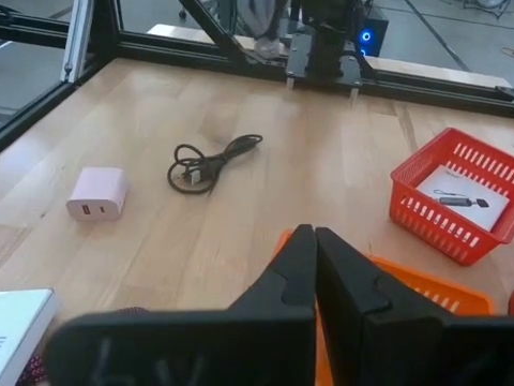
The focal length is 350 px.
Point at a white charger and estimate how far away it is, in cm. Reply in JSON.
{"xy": [99, 196], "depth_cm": 30.7}
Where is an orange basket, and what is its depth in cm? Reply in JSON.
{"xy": [455, 150], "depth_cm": 42.6}
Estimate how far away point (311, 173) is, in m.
0.416
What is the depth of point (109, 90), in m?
0.498
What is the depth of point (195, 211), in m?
0.345
